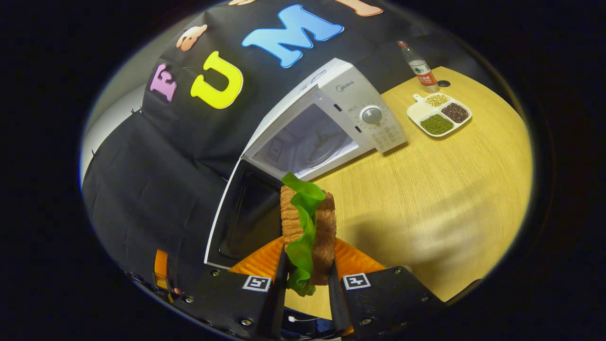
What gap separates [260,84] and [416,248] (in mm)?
757

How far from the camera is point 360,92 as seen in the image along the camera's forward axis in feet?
0.67

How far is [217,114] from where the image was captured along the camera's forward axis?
0.64 meters

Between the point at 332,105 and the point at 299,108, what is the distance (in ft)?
0.20

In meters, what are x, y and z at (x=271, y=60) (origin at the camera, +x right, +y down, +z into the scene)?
(-0.131, -0.505, 0.428)

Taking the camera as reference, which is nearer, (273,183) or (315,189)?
(315,189)

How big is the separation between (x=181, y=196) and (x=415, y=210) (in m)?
1.45

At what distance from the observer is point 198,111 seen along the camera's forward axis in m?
0.62

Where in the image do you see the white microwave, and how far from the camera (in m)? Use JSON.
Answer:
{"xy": [359, 101], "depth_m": 0.219}

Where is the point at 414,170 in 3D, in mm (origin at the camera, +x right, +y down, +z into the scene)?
(217, -7, 242)

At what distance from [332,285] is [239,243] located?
0.23 meters

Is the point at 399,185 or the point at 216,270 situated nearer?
the point at 216,270

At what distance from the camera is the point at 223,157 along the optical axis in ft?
2.75

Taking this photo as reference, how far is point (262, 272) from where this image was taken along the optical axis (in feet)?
0.25

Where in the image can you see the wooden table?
(449, 189)

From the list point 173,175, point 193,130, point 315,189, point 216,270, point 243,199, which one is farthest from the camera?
point 173,175

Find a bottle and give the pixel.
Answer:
[419,67]

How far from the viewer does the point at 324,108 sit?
0.855 feet

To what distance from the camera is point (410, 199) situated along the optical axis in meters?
0.22

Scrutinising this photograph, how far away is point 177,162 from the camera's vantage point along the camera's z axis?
81.6cm
